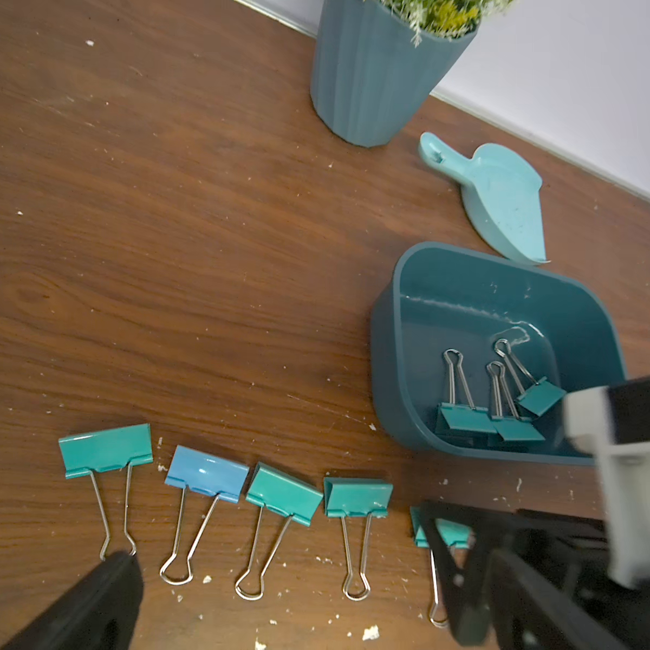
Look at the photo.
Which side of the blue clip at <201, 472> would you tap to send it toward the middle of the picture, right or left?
left
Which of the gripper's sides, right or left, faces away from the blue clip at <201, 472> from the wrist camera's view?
right
